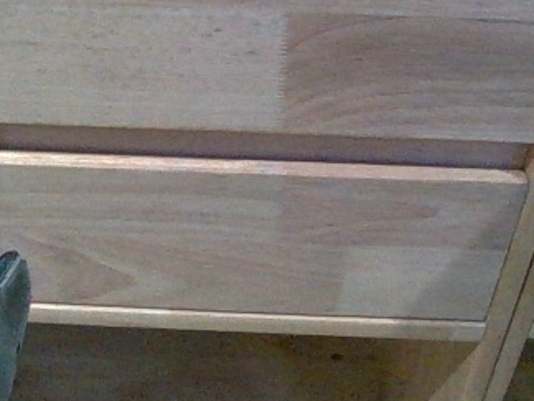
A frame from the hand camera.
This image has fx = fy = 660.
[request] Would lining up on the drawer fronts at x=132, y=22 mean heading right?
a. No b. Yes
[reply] a
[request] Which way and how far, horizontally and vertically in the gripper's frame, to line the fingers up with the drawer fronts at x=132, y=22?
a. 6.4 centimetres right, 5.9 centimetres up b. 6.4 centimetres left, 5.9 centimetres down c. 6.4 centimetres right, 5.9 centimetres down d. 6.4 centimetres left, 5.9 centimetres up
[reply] b
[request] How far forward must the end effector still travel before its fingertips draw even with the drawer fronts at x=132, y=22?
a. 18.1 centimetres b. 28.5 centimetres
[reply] b
